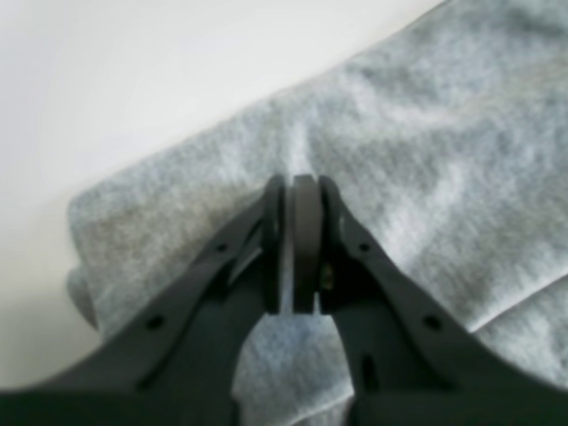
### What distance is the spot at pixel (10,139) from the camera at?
About 6.2 in.

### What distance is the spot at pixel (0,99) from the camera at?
About 6.2 in.

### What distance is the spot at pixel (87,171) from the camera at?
About 5.8 in.

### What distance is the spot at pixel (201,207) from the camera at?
About 5.3 in.

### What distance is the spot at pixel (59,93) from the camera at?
About 5.9 in.

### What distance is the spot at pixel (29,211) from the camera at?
About 6.1 in.

